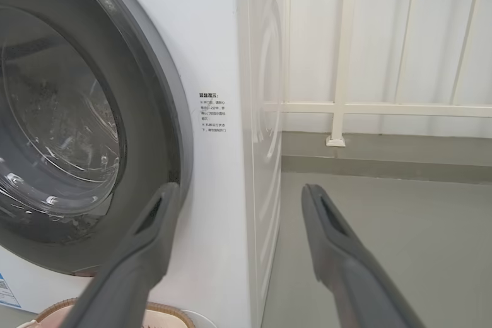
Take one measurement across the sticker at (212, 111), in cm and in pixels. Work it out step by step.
Actual size ~ 4.6 cm
Endpoints: (212, 93), (213, 133)
Size in the image = sqrt((213 - 212)**2 + (133 - 93)**2) = 40 px
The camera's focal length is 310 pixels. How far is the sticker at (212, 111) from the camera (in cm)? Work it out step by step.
Distance = focal length * actual size / size in the image = 310 * 4.6 / 40 = 35.6 cm
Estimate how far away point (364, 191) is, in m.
1.044
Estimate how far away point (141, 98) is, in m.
0.323
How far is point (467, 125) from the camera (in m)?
1.192
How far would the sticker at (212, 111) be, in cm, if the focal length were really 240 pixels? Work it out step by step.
Distance = focal length * actual size / size in the image = 240 * 4.6 / 40 = 27.6 cm
